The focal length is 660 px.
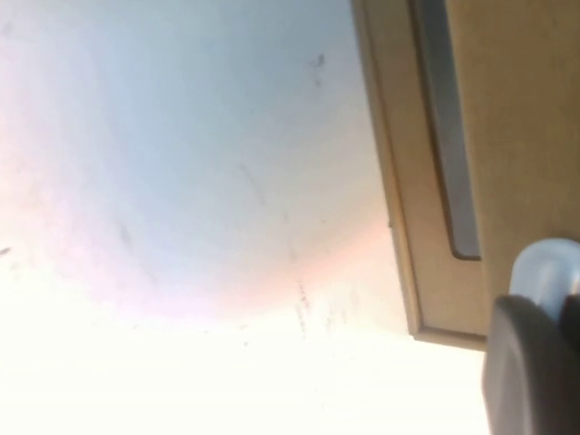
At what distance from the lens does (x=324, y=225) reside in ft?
1.081

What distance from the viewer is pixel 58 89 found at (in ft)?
0.713

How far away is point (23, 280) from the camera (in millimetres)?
206

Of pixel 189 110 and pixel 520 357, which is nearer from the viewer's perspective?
pixel 520 357

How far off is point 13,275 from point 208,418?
102 millimetres

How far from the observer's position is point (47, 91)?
214 mm

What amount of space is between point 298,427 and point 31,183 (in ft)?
0.565

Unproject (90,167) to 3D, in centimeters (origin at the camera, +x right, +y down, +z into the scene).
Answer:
(-6.8, -1.7, 22.6)

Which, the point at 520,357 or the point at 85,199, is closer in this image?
the point at 520,357

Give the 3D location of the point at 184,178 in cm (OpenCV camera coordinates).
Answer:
(-4.1, -1.5, 25.9)

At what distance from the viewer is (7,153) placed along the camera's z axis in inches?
8.01

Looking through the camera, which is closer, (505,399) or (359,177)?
(505,399)

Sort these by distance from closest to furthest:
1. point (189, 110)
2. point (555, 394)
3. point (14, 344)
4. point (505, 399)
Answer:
point (555, 394) < point (505, 399) < point (14, 344) < point (189, 110)

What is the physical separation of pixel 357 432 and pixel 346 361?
0.040m

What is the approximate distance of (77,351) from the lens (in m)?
0.220

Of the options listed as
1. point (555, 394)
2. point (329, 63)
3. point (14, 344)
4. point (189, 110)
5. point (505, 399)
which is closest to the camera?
point (555, 394)

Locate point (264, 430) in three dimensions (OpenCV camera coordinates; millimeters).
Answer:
(-11, 94, 293)

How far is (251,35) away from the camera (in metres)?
0.290

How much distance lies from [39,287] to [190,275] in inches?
2.53

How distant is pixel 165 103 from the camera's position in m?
0.252

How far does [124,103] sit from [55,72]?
27mm

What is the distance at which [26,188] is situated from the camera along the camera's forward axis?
0.208 m
